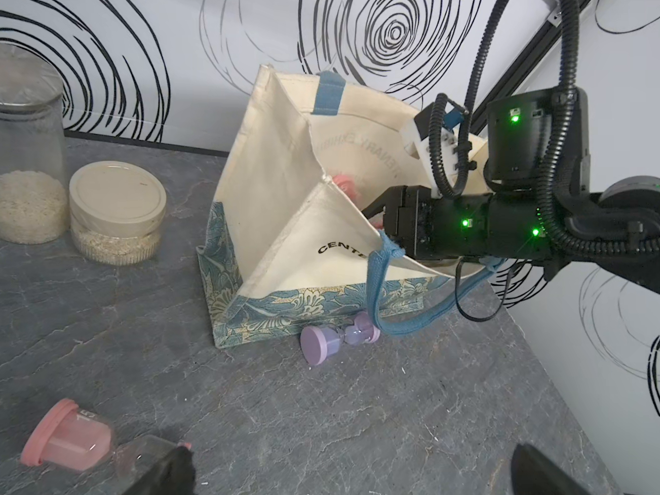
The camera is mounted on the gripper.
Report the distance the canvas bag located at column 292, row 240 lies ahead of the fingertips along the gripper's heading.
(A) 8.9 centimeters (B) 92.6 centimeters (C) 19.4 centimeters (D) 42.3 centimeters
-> (C)
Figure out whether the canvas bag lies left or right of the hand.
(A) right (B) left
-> (B)
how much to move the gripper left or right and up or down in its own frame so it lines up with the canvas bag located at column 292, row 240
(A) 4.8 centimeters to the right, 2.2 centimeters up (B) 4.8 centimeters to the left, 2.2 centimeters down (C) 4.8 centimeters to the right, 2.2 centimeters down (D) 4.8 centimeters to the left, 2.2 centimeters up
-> (B)
